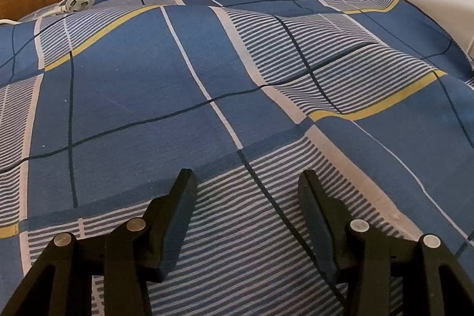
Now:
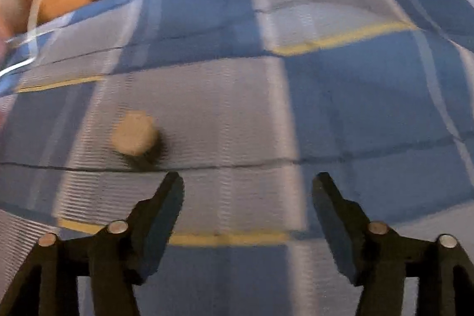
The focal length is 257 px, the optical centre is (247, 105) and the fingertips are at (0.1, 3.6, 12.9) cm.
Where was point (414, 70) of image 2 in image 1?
[162, 46]
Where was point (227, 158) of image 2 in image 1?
out of view
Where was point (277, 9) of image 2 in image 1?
[45, 29]
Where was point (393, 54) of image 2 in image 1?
[139, 36]
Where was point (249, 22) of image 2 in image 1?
[30, 47]
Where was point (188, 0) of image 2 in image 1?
out of view
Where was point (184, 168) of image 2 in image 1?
out of view
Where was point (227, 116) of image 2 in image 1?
out of view
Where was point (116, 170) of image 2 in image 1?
out of view
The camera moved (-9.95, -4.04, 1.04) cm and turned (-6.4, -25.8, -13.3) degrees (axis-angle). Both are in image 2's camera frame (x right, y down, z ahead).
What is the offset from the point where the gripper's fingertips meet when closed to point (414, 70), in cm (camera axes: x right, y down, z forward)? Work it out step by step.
Match in image 1: (162, 46)
Lens distortion: too large to triangulate
Depth ~ 17.1 cm
Right of the camera ~ 13.2 cm
Down from the camera ~ -2.8 cm
Offset = (right, down, depth) - fingertips = (13.2, -2.8, 17.1) - (0.1, 3.6, 12.9) = (13.1, -6.4, 4.2) cm
Between the fingers? no
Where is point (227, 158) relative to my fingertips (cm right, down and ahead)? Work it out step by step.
Match in image 1: out of view, so can't triangulate
Depth ~ 15.8 cm
Right of the camera = (x - centre x) * depth / focal length = (227 - 247) * 15.8 / 257 = -1.2 cm
Down from the camera = (y - centre y) * depth / focal length = (158 - 105) * 15.8 / 257 = 3.3 cm
Offset = (right, down, depth) - fingertips = (-1.2, 3.3, 15.8) - (0.1, 3.6, 12.9) = (-1.3, -0.3, 2.9) cm
Between the fingers? no
